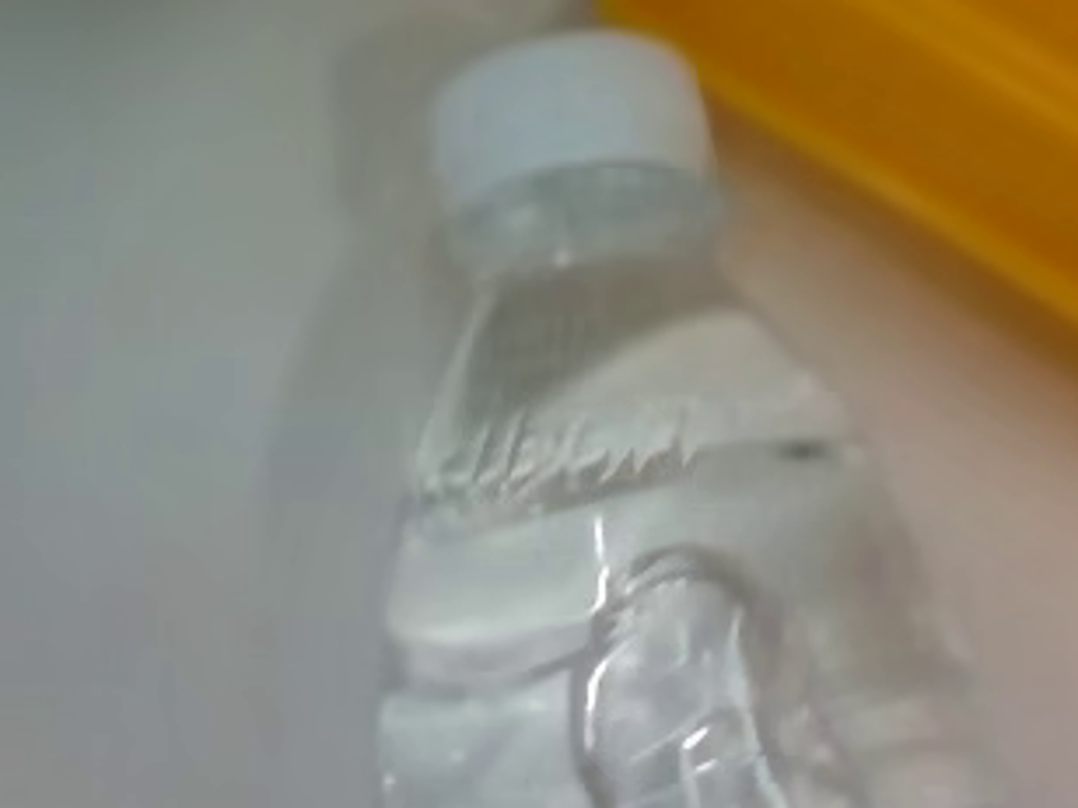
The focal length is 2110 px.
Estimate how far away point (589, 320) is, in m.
0.232
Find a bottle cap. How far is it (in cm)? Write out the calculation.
Position in the image: (579, 96)
Opposite edges: (433, 134), (696, 96)
Size in pixels = sqrt((696 - 433)**2 + (134 - 96)**2) = 266 px
Physical size ~ 3.0 cm
Depth = focal length * physical size / size in pixels = 2110 * 3.0 / 266 = 23.8 cm
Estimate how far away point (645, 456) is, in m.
0.222
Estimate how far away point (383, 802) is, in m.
0.244
